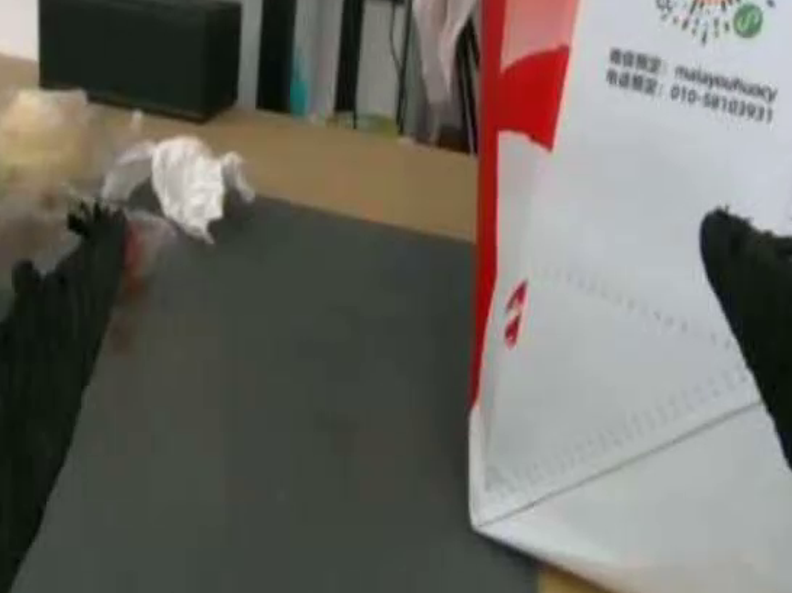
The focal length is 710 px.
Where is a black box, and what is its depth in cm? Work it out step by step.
Position in the image: (129, 44)
Endpoints: (39, 28), (237, 65)
Size in the image = √((237 - 39)² + (65 - 28)²) = 201 px
Actual size ≈ 22.3 cm
Depth = focal length · actual size / size in the image = 710 · 22.3 / 201 = 78.8 cm
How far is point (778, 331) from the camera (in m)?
0.10
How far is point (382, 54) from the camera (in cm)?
199.6
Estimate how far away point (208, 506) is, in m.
0.30
